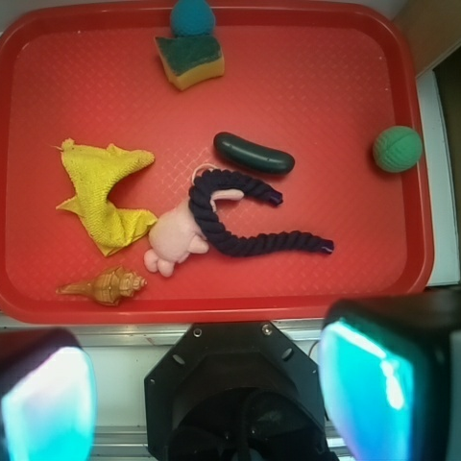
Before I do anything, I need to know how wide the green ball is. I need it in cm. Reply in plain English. Around 4.1 cm, I'd say.
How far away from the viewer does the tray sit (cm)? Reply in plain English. Estimated at 27.9 cm.
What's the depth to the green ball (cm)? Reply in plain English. It's 26.7 cm away.
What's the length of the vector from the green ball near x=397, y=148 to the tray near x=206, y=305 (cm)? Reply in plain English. Best guess: 21.6 cm.
